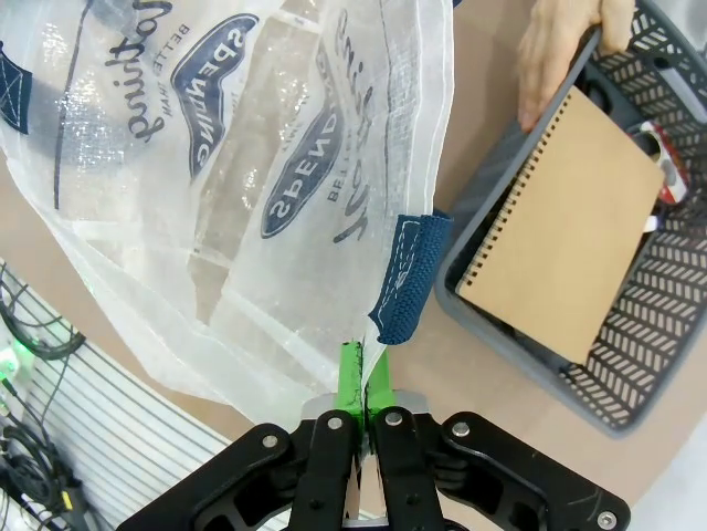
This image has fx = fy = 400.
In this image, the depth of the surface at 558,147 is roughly 27.6 cm.
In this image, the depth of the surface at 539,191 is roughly 28.1 cm.
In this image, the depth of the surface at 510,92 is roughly 33.6 cm.
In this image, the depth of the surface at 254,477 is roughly 8.6 cm.
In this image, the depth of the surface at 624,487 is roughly 41.4 cm.
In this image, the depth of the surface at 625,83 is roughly 31.5 cm.
